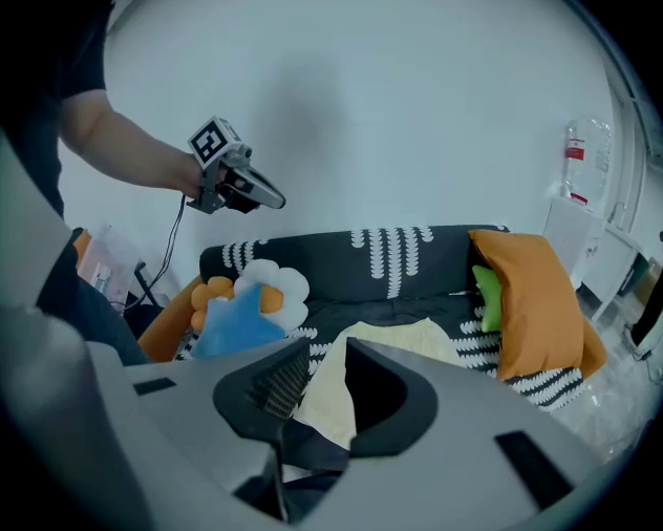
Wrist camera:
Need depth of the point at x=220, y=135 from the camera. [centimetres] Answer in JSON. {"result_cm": 16.8}
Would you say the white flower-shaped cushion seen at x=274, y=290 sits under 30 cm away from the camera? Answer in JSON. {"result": false}
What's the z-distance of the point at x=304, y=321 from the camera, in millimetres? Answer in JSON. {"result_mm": 603}
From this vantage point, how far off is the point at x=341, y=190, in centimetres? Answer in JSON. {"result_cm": 54.1}
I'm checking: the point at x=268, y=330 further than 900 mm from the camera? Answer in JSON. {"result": false}
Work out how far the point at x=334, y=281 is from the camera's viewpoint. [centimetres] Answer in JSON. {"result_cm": 63.1}
